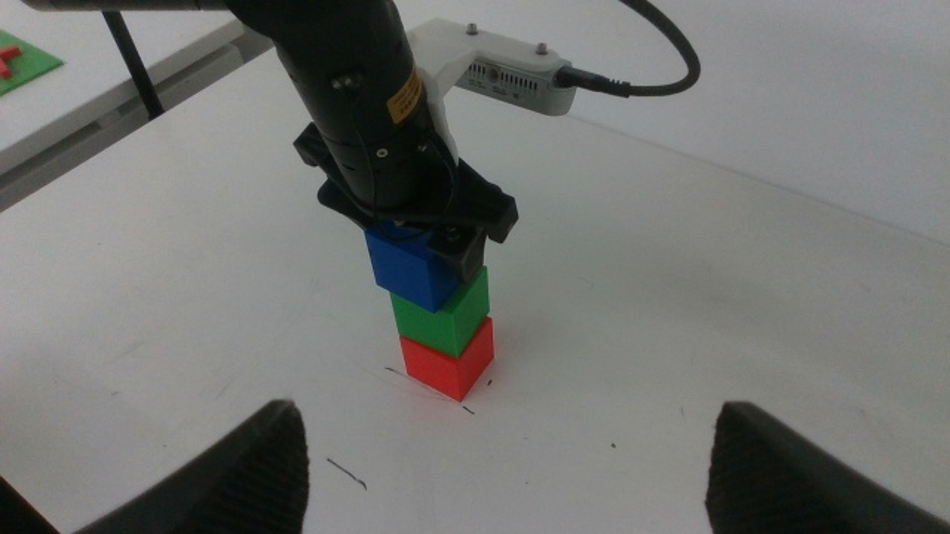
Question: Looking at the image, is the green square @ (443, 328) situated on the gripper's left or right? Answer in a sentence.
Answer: For alignment with the green square @ (443, 328), the direction of travel is left.

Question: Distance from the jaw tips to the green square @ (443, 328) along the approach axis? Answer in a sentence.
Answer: The green square @ (443, 328) lies ahead of the gripper tips, along the gripper axis, by 31.4 cm.

